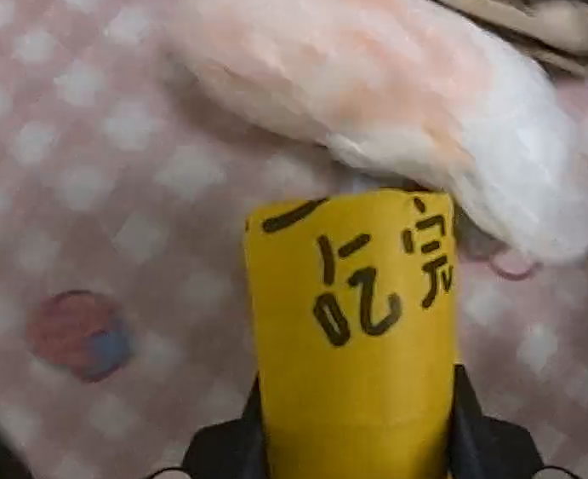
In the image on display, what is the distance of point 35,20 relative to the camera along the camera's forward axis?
5.92 inches

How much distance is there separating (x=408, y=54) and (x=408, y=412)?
78 millimetres

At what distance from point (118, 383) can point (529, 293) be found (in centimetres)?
13.0

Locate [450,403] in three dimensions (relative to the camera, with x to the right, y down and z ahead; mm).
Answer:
(32, 34, 100)

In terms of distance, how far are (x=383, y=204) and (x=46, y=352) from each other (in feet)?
0.365

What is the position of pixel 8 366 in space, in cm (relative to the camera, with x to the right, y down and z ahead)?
(-9.0, 3.8, 14.2)

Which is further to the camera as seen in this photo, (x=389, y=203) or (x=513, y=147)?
(x=513, y=147)

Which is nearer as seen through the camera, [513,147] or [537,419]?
[513,147]

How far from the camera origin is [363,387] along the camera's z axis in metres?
0.092

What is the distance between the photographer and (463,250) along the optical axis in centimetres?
15.4

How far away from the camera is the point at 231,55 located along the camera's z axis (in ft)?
0.353

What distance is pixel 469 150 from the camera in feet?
0.393

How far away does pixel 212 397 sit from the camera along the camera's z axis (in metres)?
0.146

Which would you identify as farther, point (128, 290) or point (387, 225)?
point (128, 290)

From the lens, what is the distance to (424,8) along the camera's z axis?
11.7 cm

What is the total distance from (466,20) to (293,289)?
0.084m

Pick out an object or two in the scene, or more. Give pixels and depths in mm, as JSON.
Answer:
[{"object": "round table", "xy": [31, 160], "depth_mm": 147}, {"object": "yellow bag", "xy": [353, 364], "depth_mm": 92}]

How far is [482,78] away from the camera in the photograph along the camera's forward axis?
0.119 m
